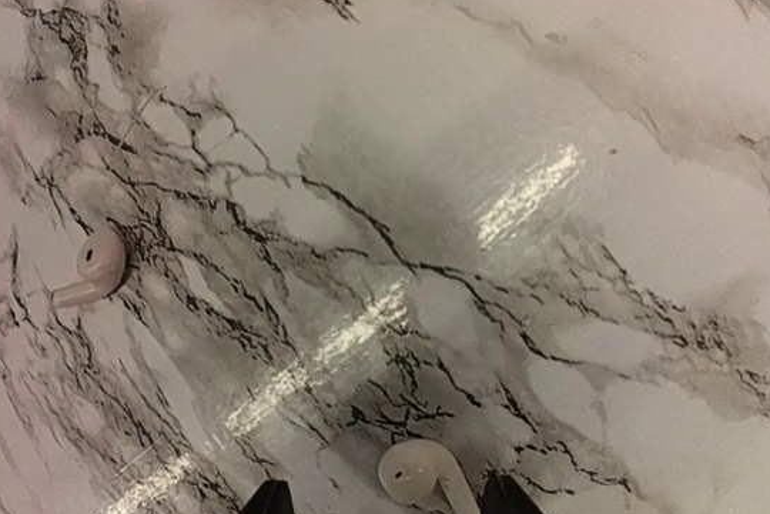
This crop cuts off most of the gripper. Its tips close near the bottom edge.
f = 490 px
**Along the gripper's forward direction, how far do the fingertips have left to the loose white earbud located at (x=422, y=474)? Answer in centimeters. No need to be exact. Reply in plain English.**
Ignoring sideways offset, the loose white earbud located at (x=422, y=474) is ahead of the fingertips along the gripper's pointing direction by 2 cm.

